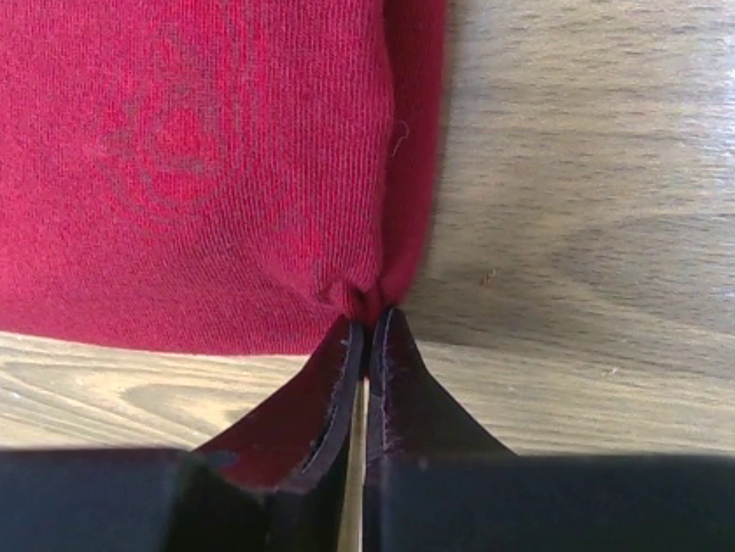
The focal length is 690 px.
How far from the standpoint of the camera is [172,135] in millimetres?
129

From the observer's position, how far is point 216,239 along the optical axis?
140 mm

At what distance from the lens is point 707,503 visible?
1.25 inches

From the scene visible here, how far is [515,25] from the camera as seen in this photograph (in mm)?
106

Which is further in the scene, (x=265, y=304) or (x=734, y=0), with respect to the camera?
(x=265, y=304)

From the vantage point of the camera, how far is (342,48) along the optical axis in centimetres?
11.0

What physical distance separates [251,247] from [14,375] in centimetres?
12.6

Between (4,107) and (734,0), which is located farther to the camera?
(4,107)

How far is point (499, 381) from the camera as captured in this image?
0.506 feet

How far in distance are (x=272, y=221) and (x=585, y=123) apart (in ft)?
0.197

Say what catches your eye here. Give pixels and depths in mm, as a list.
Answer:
- cloth (130, 76): 126 mm

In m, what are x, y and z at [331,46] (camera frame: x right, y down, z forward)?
(-0.006, -0.037, 0.110)

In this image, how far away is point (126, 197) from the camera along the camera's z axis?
0.463 ft

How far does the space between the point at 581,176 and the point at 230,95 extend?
0.206 ft

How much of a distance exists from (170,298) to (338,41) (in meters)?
0.075

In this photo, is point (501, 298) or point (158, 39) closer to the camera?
point (158, 39)

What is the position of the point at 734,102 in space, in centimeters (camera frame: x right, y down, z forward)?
(5.6, -2.6, 10.1)

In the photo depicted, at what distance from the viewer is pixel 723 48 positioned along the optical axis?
9.7cm
